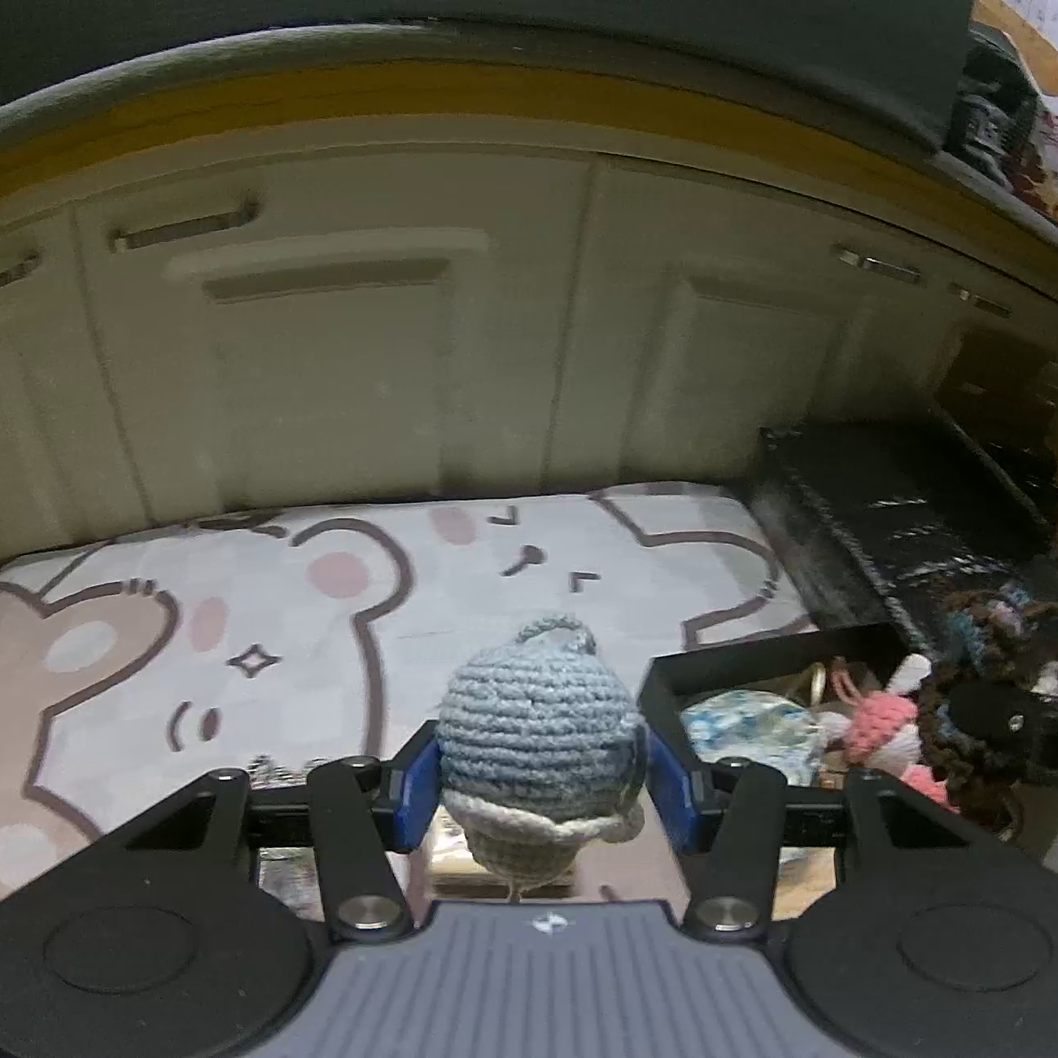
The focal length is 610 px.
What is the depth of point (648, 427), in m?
0.512
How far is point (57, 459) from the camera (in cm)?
36.4
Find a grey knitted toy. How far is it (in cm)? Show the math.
Position in the image: (538, 732)
Endpoints: (482, 652), (587, 842)
Apparent span = √((587 − 482)² + (842 − 652)²) = 217 px
True span ≈ 4.8 cm
Distance = focal length × true span / apparent span = 610 × 4.8 / 217 = 13.5 cm
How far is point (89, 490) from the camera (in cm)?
39.6
